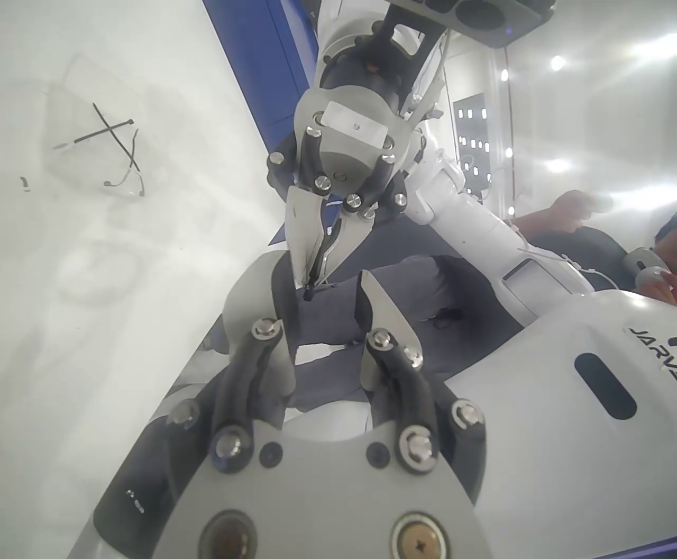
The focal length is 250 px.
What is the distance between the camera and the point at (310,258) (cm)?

13.3

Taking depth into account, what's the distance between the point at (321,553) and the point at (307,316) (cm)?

75.7

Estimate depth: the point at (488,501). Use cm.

22.8

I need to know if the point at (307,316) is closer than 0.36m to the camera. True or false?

false

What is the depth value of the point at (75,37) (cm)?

21.9

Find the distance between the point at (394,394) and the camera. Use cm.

7.0

